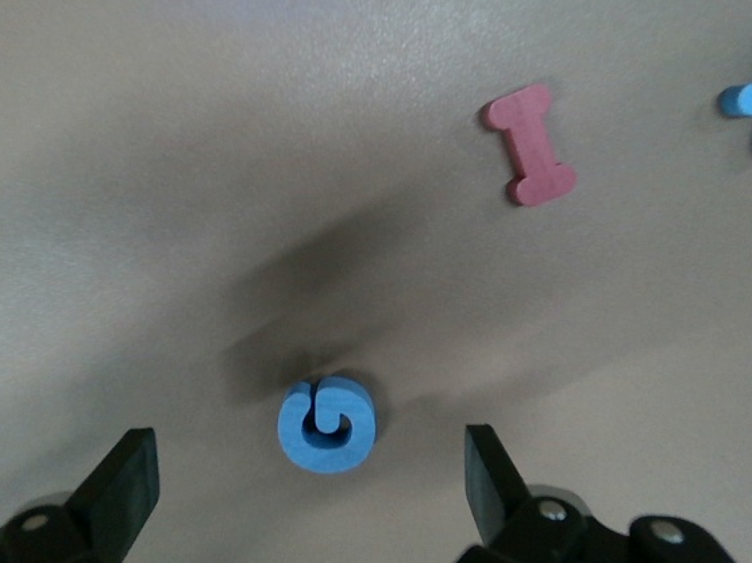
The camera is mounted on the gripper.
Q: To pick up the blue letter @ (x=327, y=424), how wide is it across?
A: Approximately 3.2 cm.
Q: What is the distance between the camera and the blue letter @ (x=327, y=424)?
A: 17.0 cm, roughly.
